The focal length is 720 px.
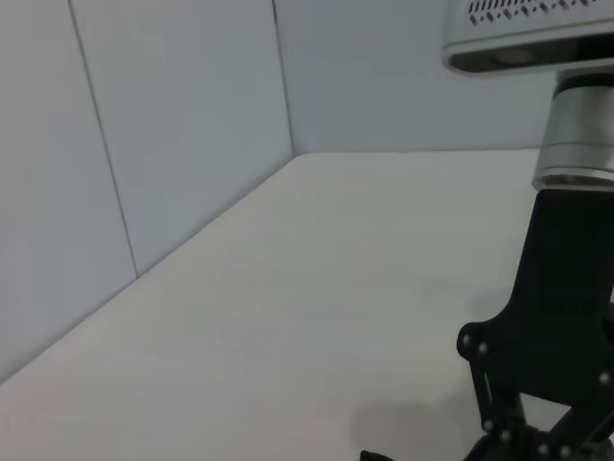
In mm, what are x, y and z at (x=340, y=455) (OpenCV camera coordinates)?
(19, 133, 424)

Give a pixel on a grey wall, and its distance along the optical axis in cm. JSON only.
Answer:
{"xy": [94, 140], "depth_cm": 61.9}

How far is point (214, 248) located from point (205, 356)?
0.678 ft

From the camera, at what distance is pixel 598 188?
327 mm

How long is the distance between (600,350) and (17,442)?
1.183ft

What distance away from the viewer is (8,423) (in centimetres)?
48.8

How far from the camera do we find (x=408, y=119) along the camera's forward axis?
3.057ft

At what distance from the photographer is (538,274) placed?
1.101ft

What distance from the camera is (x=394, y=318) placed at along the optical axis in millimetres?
565

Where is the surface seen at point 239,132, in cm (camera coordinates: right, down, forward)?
(-8.0, -11.6, 85.3)

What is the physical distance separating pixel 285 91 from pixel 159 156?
30.3 centimetres

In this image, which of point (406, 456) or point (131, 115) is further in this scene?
point (131, 115)

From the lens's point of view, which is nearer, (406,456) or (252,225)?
(406,456)

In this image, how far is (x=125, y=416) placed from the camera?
1.580 ft

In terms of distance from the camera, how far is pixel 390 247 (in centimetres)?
69.2

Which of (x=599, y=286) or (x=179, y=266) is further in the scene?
(x=179, y=266)

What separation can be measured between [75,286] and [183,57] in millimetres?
267

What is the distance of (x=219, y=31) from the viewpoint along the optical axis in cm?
79.6
